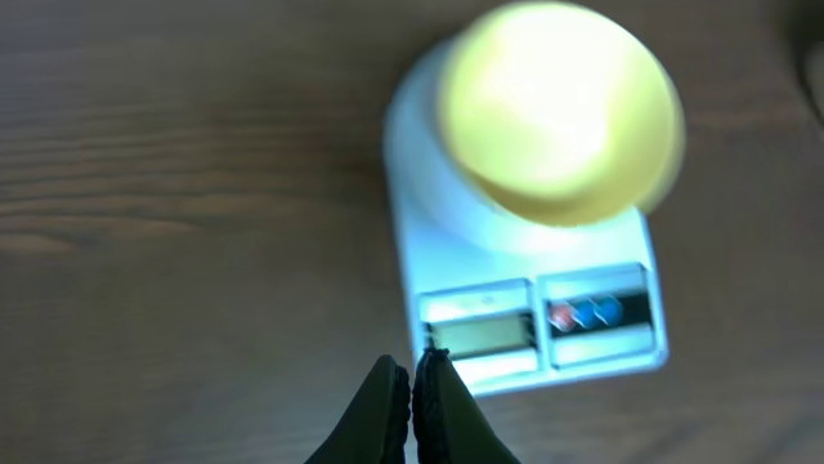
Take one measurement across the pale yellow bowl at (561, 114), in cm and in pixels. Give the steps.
Physical size ~ 12.2 cm
Opposite edges: (438, 114), (681, 114)
Size in the image = 681 - 438 = 243 px
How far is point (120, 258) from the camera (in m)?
0.259
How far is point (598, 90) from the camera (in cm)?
23.8
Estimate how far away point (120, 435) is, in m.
0.241
